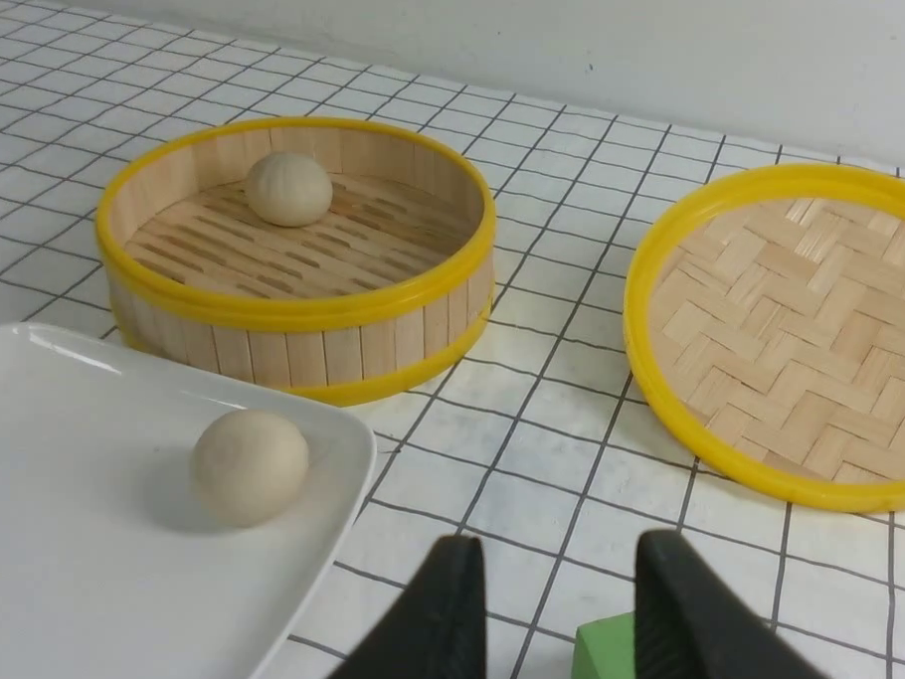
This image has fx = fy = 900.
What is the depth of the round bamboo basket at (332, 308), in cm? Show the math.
Real size ≈ 20.2 cm
Edges: (101, 254), (491, 266)
Size in the image = √((491 - 101)² + (266 - 254)²) = 390 px
Depth = focal length · real size / size in the image = 900 · 20.2 / 390 = 46.6 cm
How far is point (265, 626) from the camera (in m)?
0.36
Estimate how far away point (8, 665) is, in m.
0.35
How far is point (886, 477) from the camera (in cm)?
44.1
